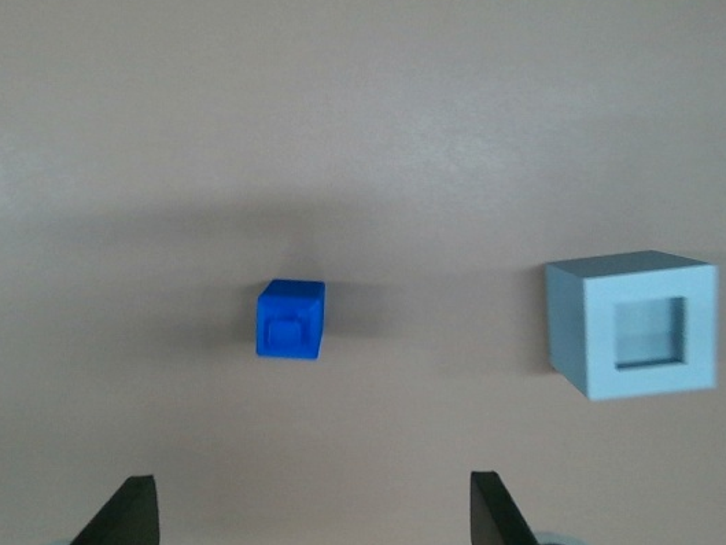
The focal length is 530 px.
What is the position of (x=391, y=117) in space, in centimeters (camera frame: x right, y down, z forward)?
(2.3, -12.3, 42.5)

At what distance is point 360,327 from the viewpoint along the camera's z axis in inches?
17.78

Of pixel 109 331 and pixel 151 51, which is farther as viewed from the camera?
pixel 109 331

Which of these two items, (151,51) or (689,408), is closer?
(151,51)

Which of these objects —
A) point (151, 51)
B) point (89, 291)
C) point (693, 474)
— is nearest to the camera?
point (151, 51)

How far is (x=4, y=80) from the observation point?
416 mm

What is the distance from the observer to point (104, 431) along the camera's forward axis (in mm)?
462

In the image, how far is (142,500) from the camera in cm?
12.6

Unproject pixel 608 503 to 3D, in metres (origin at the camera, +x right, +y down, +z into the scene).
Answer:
(0.224, 0.211, 0.478)

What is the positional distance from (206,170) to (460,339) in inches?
10.01

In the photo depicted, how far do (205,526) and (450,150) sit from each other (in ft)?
1.311

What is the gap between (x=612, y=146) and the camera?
0.431 metres

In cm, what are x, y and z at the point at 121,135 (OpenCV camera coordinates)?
(-19.5, -11.1, 42.4)

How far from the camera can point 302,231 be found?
0.438 meters

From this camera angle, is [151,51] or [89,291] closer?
[151,51]

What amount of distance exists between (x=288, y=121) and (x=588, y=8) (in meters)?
0.248

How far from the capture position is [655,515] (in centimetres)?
48.0

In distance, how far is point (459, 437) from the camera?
1.532ft

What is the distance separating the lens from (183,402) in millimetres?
459

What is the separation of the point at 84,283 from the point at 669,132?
498 millimetres

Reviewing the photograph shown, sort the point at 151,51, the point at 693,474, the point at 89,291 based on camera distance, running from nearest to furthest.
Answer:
the point at 151,51, the point at 89,291, the point at 693,474

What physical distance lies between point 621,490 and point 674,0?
412mm

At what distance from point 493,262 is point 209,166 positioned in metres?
0.247
